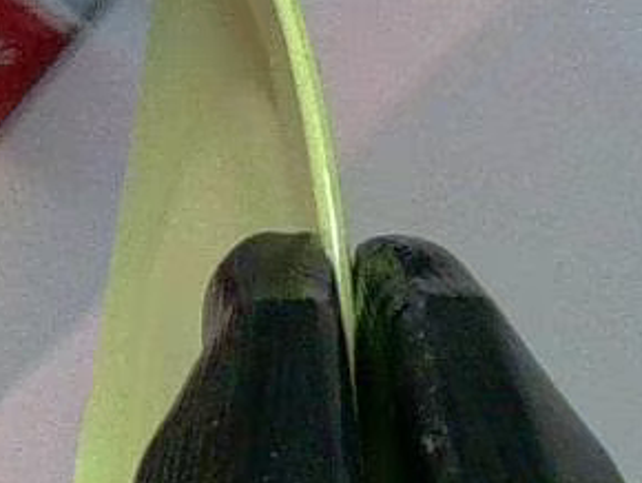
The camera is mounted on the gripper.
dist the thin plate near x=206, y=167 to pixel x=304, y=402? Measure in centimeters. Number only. 14.6
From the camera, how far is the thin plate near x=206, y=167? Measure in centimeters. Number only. 20.8
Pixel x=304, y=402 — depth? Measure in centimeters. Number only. 6.8
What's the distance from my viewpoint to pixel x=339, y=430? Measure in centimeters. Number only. 6.7
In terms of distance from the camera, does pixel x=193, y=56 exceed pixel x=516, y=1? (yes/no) no
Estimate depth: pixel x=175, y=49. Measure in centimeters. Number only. 20.6
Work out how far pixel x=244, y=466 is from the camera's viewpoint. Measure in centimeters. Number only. 6.3
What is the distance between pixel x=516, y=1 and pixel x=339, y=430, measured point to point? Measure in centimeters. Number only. 22.4
